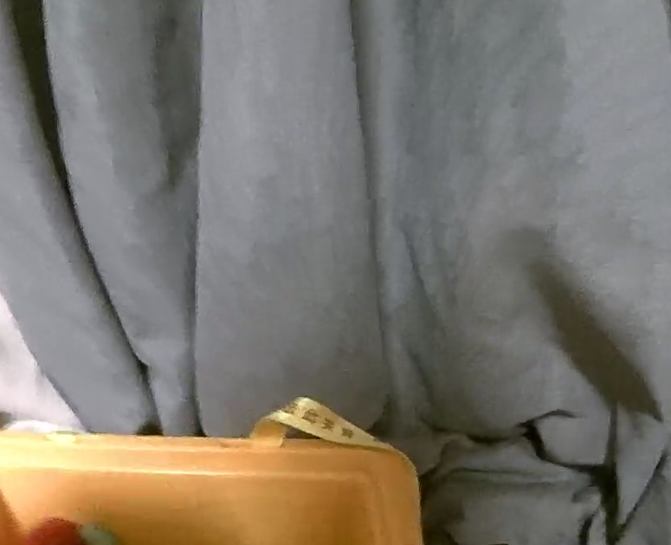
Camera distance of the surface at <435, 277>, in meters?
0.367

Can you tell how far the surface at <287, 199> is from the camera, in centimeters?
30.4

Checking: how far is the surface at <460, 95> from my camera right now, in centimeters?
29.7

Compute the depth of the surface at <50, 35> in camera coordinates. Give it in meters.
0.287

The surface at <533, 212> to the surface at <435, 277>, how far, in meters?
0.106

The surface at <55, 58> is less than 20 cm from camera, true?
No

